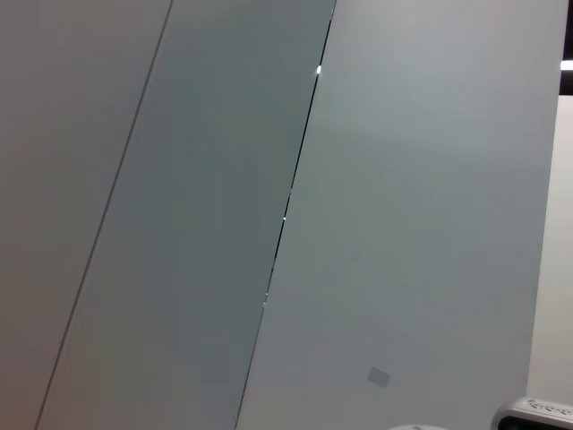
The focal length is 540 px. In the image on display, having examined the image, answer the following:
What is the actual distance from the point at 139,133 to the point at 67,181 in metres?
0.107

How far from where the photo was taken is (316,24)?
3.165 ft

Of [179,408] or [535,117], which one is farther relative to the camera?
[535,117]

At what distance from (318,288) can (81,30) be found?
1.741 feet

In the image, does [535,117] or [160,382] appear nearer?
[160,382]

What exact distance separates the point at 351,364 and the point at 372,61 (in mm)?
515

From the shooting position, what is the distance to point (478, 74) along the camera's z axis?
0.900 meters

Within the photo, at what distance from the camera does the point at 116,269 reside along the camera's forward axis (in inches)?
22.01

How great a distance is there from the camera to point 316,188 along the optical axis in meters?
0.922

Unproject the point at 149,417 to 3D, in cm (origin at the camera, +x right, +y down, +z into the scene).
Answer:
(-15.3, 23.3, 64.0)

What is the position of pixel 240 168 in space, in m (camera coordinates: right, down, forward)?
(-0.057, -0.069, 0.772)

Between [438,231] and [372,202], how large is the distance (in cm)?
11.2

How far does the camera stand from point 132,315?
589 millimetres

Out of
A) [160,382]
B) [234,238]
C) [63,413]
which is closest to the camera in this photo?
[63,413]

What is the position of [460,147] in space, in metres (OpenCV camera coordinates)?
(0.287, -0.112, 0.875)

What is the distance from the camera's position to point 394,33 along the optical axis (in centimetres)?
96.2

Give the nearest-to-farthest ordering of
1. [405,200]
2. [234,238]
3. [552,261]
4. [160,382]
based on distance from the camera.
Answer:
[160,382] < [234,238] < [405,200] < [552,261]

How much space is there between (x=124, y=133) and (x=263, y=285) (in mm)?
408

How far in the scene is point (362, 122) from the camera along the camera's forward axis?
36.75 inches

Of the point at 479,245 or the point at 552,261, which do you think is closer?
the point at 479,245

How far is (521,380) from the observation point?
76.7 centimetres

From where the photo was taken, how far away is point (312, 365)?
844 mm

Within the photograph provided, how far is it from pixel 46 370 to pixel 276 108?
1.701 ft
